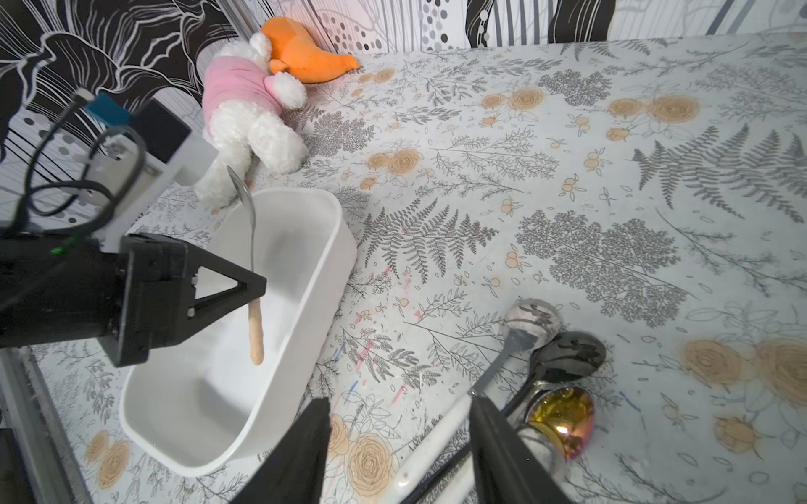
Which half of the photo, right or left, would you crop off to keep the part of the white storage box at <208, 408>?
Right
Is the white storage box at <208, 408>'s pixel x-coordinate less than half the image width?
Yes
